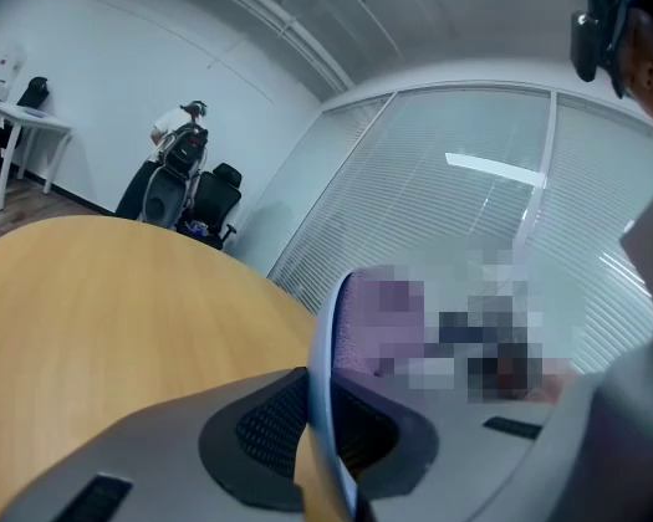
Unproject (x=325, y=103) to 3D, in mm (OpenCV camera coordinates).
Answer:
(23, -2080, 2128)

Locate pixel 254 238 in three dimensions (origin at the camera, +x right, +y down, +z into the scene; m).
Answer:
(-0.703, -0.234, 1.768)

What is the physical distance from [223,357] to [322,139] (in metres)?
1.960

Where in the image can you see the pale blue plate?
(324, 333)

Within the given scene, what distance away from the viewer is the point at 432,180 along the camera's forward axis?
2.606ft

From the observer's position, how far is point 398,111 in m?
1.151

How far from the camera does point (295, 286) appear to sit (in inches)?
43.15

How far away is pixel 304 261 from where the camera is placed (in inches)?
44.61

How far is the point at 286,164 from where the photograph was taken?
6.600 ft

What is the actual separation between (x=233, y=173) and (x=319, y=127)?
1095mm

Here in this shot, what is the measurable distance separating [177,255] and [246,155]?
2.010m

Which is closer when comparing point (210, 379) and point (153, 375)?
point (153, 375)

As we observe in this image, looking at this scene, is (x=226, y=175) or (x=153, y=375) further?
(x=226, y=175)

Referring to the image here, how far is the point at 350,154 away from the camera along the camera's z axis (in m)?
1.274

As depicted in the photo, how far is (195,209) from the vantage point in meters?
1.788

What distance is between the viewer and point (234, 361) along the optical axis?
0.290m

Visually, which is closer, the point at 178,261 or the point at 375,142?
the point at 178,261

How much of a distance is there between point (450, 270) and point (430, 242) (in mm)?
136
